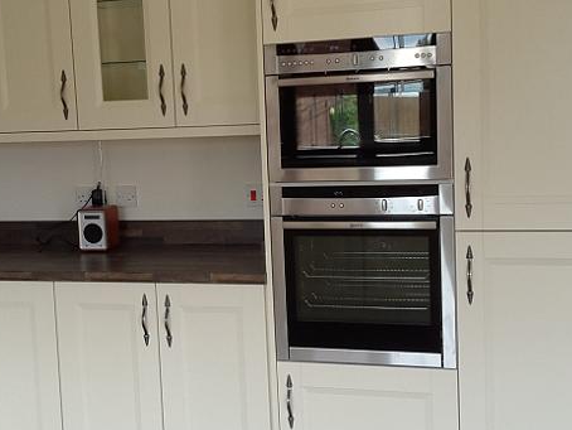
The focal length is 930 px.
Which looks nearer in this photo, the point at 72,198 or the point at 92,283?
the point at 92,283

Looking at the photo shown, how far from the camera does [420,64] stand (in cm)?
301

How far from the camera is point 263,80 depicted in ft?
10.3

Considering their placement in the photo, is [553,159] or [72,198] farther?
[72,198]

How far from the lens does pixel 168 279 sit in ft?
10.9

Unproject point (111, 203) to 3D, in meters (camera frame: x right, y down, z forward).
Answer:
(-0.76, -0.05, 4.01)

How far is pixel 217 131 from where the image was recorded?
3502 mm

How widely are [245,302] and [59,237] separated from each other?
1.16m

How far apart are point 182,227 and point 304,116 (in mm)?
1004

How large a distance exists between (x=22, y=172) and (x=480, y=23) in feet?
7.07

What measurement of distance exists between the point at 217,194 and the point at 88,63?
0.77 meters

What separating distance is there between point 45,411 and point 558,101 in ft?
7.08

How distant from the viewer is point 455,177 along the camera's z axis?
304cm

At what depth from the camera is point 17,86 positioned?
3644 mm

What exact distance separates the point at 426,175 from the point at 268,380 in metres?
0.91

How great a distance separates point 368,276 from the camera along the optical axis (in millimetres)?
3154

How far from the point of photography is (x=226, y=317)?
331 centimetres

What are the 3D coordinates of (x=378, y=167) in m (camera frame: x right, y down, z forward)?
(0.30, -0.16, 3.07)

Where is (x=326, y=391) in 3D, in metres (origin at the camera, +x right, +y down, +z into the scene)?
(0.14, 0.61, 3.23)

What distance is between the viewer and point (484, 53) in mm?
2980
